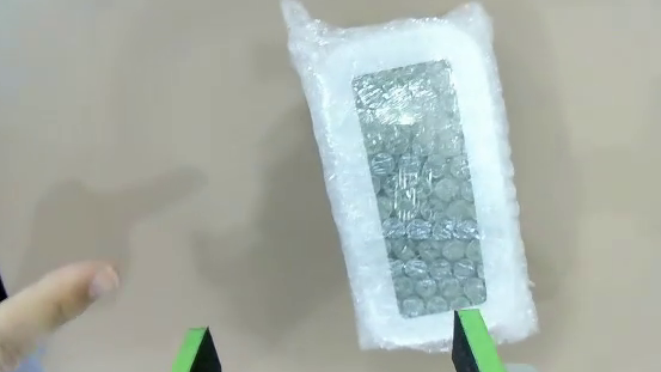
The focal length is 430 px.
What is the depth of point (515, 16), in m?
0.203
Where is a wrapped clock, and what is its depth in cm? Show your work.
Position in the image: (415, 171)
Opposite edges: (325, 182), (510, 151)
Size in the image = √((510 - 325)² + (182 - 151)²) = 188 px
Physical size ≈ 8.0 cm
Distance = focal length × physical size / size in the image = 430 × 8.0 / 188 = 18.3 cm
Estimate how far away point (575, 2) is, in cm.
19.7
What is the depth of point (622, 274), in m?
0.229
